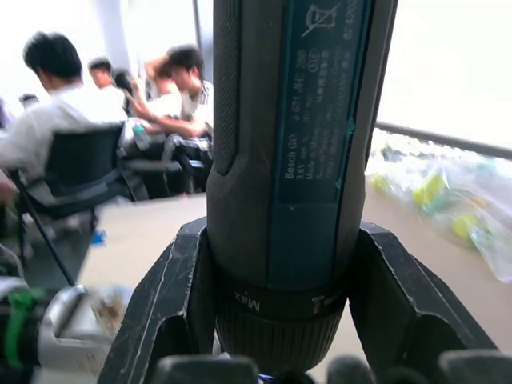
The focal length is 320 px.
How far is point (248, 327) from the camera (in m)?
0.076
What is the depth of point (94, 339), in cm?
22.0
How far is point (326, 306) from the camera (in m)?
0.074
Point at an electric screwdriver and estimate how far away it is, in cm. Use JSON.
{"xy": [299, 64], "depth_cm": 5.4}
